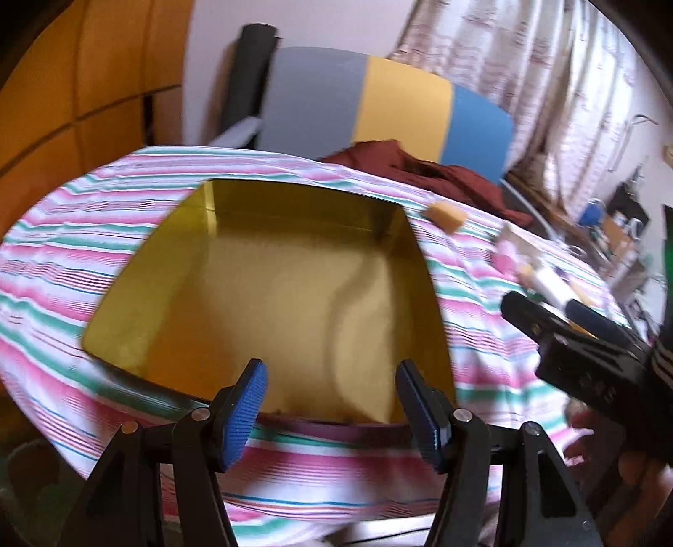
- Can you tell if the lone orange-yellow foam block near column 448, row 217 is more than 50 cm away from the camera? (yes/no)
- No
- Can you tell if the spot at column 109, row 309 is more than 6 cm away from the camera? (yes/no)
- Yes
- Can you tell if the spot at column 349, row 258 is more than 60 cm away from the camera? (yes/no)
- No
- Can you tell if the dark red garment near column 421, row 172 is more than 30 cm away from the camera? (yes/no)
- Yes
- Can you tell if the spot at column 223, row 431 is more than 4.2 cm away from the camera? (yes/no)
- Yes
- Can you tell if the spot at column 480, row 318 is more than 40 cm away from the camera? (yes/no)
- No
